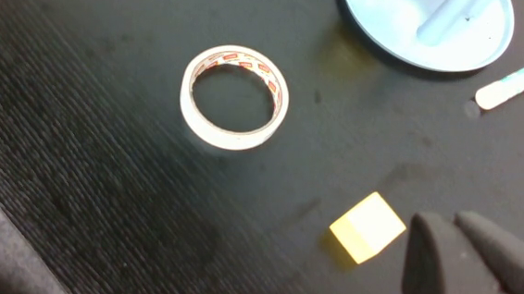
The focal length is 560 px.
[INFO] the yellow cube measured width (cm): 4.7
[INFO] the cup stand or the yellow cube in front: yellow cube
